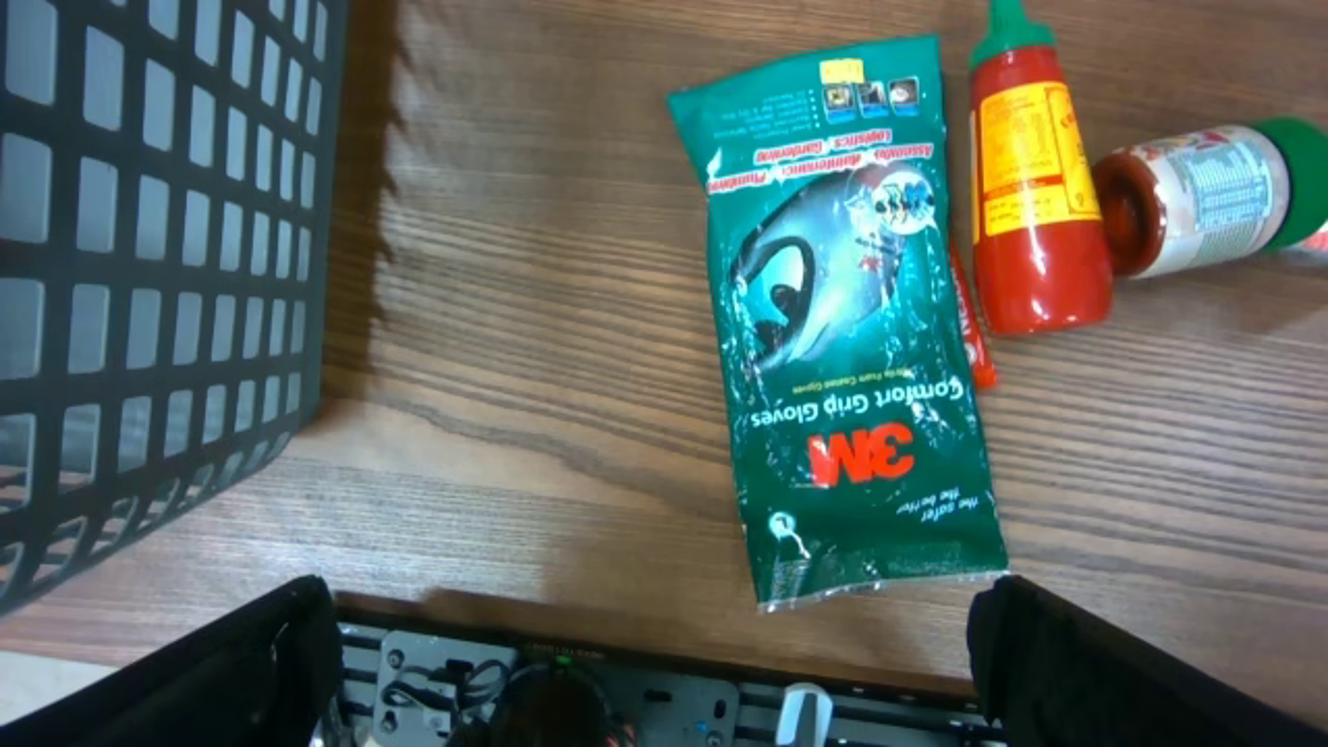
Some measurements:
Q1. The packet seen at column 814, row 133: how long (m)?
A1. About 0.28 m.

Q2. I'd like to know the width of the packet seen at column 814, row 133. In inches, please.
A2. About 5 in.

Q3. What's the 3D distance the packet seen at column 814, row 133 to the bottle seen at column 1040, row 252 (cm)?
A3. About 12 cm.

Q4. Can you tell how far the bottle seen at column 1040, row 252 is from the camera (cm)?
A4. About 32 cm.

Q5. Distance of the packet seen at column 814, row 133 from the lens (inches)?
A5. About 13 in.

